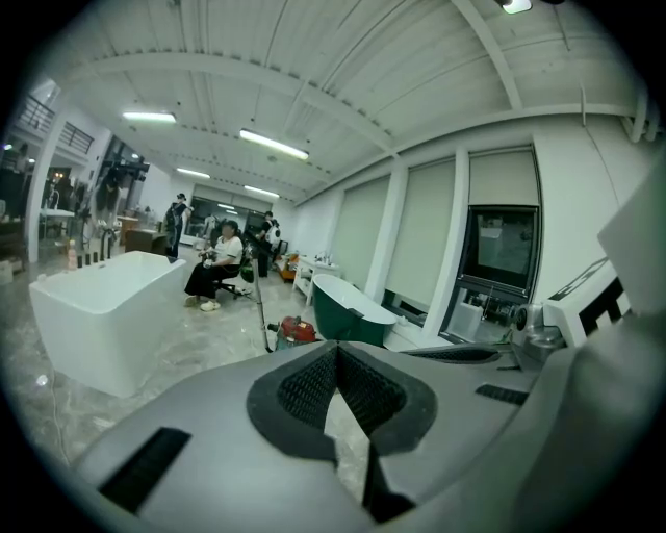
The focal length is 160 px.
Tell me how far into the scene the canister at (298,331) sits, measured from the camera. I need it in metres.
1.12 m.
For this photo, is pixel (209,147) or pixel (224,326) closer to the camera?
Pixel (224,326).
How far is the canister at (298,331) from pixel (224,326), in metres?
1.00 m.
